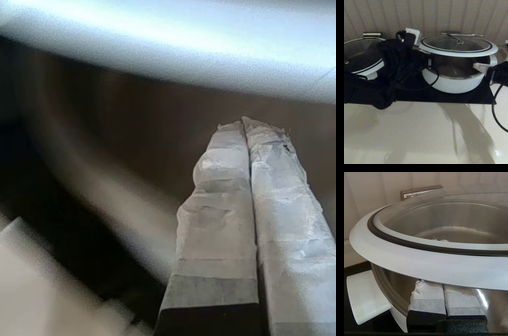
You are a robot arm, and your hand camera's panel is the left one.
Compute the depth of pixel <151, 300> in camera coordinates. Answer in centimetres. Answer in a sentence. Pixel <151, 300> is at a depth of 27.2 cm.
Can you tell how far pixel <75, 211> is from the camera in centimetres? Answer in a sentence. From the lens, pixel <75, 211> is about 32.0 cm away.
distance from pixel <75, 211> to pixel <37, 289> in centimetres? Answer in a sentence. Measured in 3D, the distance from pixel <75, 211> to pixel <37, 289> is 5.8 cm.
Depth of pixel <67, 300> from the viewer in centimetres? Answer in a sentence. From where the picture was taken, pixel <67, 300> is about 28.6 cm away.
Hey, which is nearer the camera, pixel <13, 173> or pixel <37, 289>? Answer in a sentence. Between pixel <13, 173> and pixel <37, 289>, the one closer to the camera is pixel <37, 289>.
